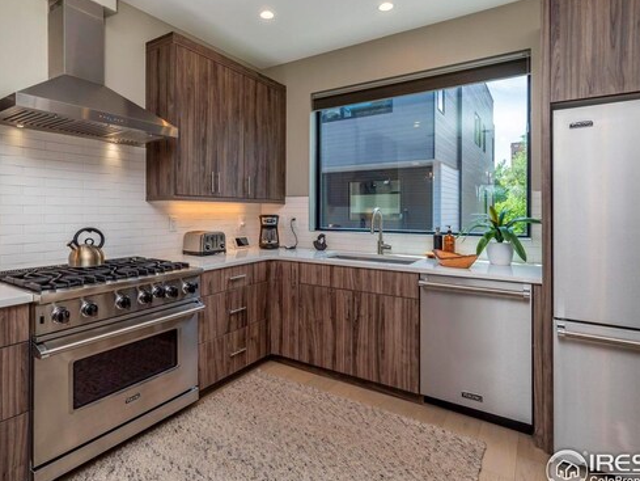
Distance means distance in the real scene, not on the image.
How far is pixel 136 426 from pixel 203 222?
1.76 metres

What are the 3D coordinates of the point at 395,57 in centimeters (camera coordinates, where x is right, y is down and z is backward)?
(63, -155, -334)

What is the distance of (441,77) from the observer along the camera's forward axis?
3225 millimetres

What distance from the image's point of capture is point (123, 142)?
103 inches

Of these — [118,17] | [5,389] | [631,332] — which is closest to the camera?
[5,389]

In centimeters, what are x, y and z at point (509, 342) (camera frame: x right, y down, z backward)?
(110, 59, -239)

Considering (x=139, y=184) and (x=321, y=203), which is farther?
(x=321, y=203)

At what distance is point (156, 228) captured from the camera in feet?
9.69

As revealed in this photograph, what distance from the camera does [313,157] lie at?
391 cm

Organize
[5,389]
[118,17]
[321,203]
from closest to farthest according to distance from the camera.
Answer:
[5,389] < [118,17] < [321,203]

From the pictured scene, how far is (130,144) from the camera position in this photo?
2699mm

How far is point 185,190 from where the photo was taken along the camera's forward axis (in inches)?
111

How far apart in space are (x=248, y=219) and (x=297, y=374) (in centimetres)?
159

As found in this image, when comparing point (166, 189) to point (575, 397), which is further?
point (166, 189)

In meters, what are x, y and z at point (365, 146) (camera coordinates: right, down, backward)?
(0.42, -0.89, -3.73)

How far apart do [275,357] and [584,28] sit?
9.84 feet

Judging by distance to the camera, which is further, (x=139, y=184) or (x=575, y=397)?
(x=139, y=184)

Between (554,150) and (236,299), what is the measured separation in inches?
86.3

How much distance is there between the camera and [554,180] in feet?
6.93

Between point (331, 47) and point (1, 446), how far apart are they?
360 cm

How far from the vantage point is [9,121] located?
1957 millimetres

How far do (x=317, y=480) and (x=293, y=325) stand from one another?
1369 millimetres

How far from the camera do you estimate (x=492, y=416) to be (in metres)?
2.50
